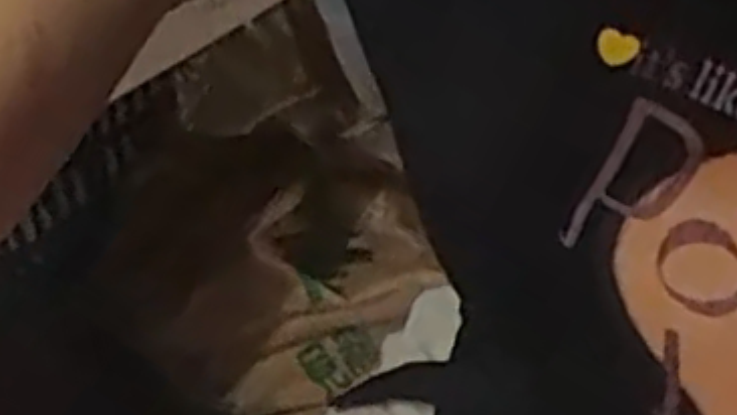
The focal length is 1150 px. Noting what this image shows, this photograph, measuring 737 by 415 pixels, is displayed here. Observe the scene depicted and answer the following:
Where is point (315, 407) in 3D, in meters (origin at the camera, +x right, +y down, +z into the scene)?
(-0.048, 0.180, 1.020)

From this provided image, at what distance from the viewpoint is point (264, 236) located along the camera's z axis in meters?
0.920

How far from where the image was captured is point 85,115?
35.6 cm

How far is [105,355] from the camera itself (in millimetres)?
887

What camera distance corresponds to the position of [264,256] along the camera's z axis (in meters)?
0.920

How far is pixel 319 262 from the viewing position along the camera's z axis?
3.137ft

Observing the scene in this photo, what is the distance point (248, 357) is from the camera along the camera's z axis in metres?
0.970

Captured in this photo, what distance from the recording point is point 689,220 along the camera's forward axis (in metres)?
0.212

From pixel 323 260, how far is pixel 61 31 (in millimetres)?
643

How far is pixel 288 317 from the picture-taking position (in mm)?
944

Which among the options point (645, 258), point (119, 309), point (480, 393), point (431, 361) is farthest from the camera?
point (119, 309)

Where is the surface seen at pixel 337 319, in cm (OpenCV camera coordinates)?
(-2.7, 9.4, 96.6)

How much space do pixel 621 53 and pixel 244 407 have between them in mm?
833

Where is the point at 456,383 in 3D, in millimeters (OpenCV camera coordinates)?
(31, 64, 418)

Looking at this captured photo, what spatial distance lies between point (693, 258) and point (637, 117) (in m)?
0.031

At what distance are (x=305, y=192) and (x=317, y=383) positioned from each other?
189 mm

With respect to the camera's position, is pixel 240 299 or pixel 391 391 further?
pixel 240 299

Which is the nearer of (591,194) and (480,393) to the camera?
(591,194)

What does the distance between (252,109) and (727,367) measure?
70.3cm

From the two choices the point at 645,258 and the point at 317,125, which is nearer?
the point at 645,258

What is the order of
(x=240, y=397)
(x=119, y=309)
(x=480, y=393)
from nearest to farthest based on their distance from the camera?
(x=480, y=393), (x=119, y=309), (x=240, y=397)

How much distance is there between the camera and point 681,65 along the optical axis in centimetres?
21.8

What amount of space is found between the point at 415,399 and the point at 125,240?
1.615 feet
